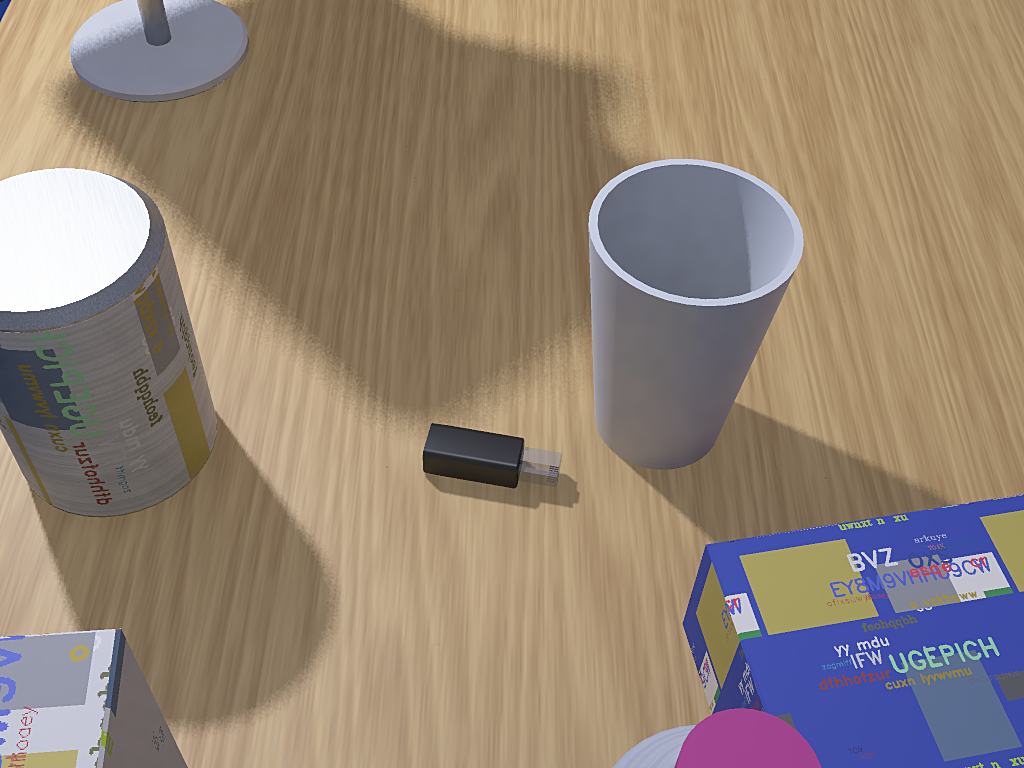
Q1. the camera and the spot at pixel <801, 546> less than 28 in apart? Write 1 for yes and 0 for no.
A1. 1

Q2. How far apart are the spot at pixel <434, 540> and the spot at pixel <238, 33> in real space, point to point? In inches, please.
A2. Approximately 12.9 in.

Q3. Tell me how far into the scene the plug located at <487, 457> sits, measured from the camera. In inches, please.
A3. 17.2 in from the camera.

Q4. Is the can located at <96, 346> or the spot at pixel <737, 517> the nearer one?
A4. I'd say the can located at <96, 346>.

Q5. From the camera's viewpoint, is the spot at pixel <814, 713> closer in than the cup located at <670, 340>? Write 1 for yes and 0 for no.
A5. 1

